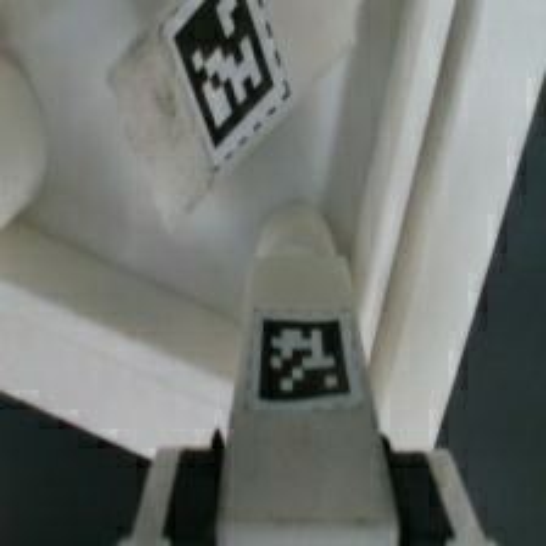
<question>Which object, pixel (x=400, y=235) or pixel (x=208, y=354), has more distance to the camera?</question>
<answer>pixel (x=208, y=354)</answer>
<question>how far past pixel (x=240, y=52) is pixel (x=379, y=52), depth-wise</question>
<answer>2.6 cm</answer>
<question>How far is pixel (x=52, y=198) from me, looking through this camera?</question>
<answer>15.1 cm</answer>
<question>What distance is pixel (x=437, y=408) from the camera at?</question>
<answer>13.4 cm</answer>
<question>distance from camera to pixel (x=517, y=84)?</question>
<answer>10.8 cm</answer>
